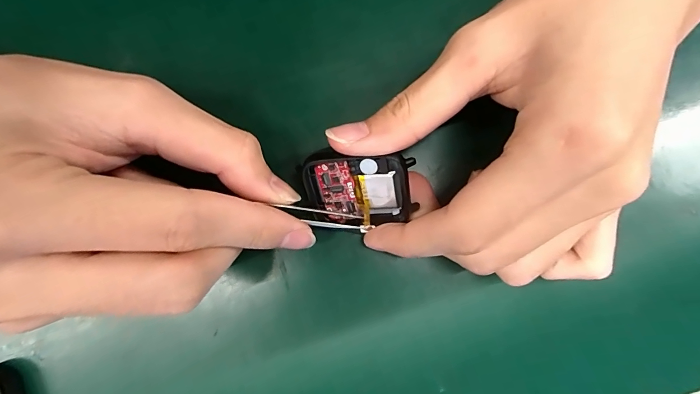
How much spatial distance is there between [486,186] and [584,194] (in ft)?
0.102

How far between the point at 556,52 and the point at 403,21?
0.305ft

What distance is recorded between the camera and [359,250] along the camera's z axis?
1.395ft

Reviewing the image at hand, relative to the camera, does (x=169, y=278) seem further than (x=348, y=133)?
No

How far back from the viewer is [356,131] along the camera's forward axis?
0.133m

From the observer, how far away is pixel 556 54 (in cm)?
10.9

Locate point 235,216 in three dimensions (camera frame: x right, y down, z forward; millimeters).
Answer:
(-40, 7, 125)

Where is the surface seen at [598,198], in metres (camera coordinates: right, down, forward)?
(0.079, 0.001, 0.110)

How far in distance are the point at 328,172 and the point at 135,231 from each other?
2.82 inches

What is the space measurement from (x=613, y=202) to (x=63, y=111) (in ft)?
0.570

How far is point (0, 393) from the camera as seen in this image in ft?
0.505

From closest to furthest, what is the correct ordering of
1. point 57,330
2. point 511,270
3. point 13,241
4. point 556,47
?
point 13,241
point 556,47
point 511,270
point 57,330

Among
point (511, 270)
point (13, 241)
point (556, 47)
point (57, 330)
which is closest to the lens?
point (13, 241)

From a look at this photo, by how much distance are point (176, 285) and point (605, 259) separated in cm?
15.9

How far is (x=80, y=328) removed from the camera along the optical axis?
16.6cm

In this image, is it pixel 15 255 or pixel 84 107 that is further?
pixel 84 107

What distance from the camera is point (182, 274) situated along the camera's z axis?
0.114 meters

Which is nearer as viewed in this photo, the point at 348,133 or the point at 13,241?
the point at 13,241

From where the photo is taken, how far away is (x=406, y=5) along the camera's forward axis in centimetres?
18.4

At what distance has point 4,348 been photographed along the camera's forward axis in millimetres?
165

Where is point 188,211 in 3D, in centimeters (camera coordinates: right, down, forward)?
(-5.0, 0.4, 11.2)

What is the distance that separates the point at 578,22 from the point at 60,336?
0.787 feet

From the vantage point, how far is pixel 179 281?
0.113 m
